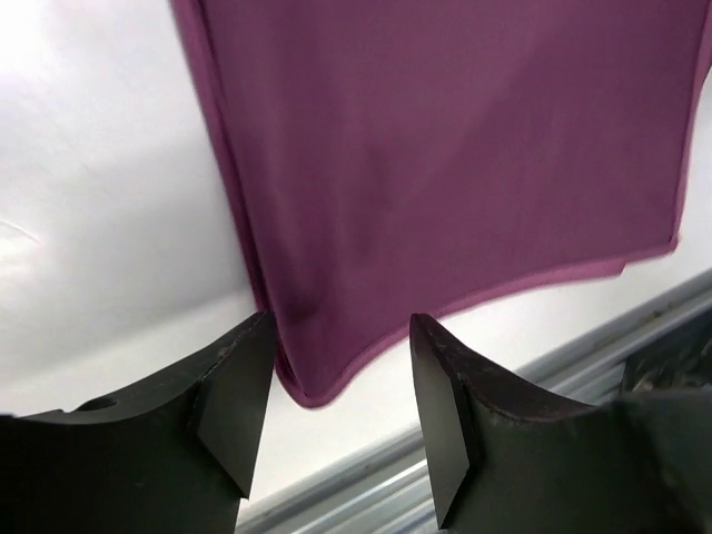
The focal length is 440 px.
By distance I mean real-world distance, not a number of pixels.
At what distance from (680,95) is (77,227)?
0.298 m

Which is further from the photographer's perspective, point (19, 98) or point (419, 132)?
point (419, 132)

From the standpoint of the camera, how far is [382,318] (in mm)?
210

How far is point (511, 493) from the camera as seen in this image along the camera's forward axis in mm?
61

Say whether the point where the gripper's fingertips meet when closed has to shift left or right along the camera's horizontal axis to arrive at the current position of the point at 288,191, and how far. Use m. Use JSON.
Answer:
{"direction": "left", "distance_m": 0.021}

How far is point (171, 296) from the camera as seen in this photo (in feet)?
0.539

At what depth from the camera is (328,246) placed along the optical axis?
0.593 feet

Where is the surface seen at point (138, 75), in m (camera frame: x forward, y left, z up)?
(0.131, 0.067, 0.060)

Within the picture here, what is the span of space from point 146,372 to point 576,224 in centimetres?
23.0

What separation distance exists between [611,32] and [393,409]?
21.8 cm

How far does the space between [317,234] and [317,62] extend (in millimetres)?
63

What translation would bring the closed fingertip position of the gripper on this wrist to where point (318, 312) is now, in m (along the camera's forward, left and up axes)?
(0.043, 0.012, -0.001)

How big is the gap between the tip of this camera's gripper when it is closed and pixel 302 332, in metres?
0.049

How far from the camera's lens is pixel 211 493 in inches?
3.50

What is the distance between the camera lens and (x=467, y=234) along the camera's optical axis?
212mm

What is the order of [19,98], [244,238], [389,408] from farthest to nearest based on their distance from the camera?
[389,408] > [244,238] > [19,98]

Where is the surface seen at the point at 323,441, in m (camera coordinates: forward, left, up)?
(0.234, 0.019, -0.091)

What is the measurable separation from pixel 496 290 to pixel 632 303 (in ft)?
0.483

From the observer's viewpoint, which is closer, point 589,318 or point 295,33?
point 295,33

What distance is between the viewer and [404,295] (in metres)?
0.210

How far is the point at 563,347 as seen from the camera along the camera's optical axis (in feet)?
0.988

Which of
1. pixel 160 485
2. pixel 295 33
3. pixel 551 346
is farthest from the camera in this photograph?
pixel 551 346

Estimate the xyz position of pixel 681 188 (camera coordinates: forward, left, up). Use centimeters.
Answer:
(27.0, -20.2, 5.3)

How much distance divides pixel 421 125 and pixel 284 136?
0.058m

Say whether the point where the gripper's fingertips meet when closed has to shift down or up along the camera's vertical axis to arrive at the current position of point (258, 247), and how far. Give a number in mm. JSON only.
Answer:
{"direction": "up", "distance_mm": 26}

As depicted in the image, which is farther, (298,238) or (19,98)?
(298,238)

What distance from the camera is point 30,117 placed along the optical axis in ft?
0.408
